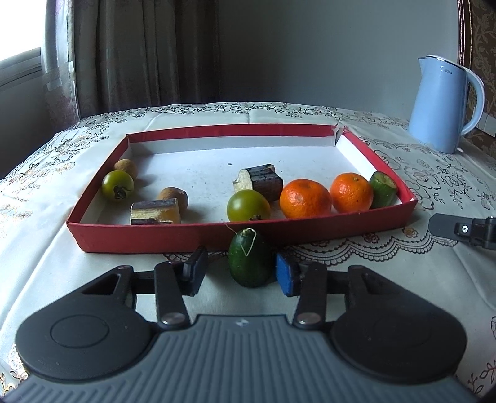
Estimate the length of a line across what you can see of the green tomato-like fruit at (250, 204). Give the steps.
Real span ≈ 3.3 cm
Opposite edges: (226, 207), (269, 203)
Span in the image = √((269 - 226)² + (207 - 203)²) = 43 px
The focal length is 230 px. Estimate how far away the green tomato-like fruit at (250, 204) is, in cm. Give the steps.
Depth = focal length × real span / span in the image = 230 × 3.3 / 43 = 17.7 cm
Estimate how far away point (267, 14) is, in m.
0.893
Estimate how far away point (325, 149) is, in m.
0.323
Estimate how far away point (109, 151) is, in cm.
32.7
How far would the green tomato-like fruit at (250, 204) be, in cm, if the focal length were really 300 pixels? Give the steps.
Depth = focal length × real span / span in the image = 300 × 3.3 / 43 = 23.0 cm
